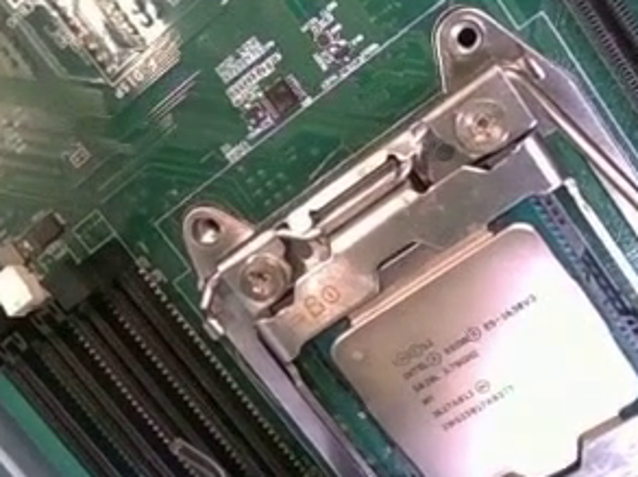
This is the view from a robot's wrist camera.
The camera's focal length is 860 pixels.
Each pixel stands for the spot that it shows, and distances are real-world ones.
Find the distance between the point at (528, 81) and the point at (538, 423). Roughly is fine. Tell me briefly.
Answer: About 2 in.
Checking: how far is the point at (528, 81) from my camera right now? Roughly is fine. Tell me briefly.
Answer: Somewhere near 5 in.
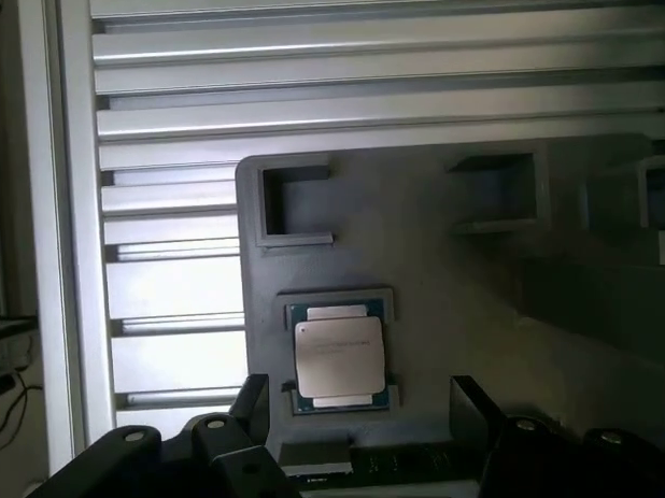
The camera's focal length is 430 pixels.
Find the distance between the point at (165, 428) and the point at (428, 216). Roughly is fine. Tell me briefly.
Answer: About 7 in.
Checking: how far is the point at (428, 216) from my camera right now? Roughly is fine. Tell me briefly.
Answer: Somewhere near 8 in.
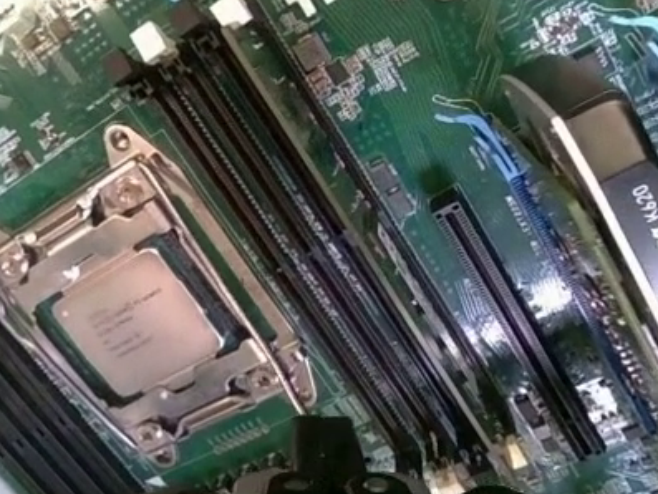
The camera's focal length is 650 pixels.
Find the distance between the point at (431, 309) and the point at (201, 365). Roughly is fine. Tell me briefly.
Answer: About 3 in.
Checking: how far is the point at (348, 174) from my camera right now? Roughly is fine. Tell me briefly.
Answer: Somewhere near 7 in.
